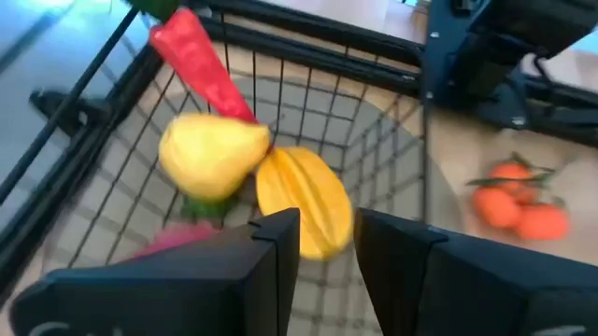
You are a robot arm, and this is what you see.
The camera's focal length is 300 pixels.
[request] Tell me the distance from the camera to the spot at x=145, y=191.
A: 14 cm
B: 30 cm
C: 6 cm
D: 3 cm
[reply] B
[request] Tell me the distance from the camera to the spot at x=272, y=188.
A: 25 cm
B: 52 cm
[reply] A
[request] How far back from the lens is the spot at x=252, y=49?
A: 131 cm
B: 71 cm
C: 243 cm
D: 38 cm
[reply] D
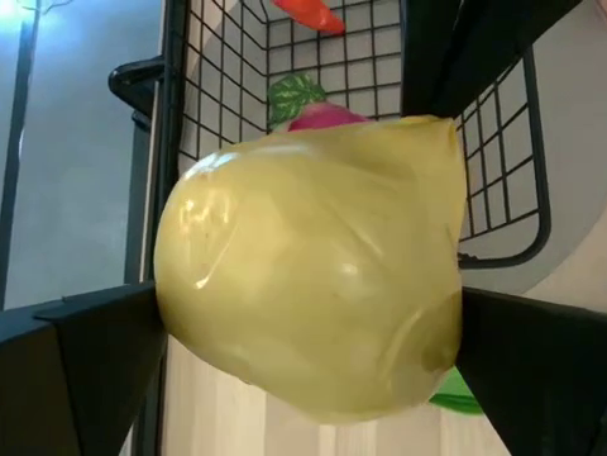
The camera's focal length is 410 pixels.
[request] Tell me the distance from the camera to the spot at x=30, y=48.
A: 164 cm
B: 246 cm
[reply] A
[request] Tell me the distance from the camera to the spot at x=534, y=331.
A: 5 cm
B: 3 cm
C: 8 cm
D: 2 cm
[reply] C
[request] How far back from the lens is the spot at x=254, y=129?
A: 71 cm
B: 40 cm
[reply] B
